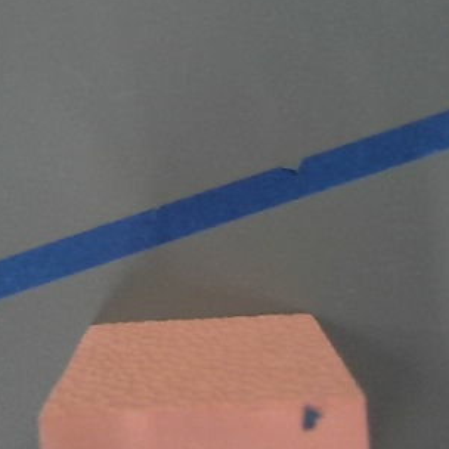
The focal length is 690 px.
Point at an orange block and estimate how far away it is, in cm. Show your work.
Pixel: (222, 402)
Edges: (48, 400), (364, 400)
Span in the image = 364 - 48 = 316 px
True span: about 6.0 cm
Depth = focal length * true span / span in the image = 690 * 6.0 / 316 = 13.1 cm
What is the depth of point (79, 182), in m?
0.18
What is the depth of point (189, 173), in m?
0.18
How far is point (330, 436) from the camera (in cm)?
12.5
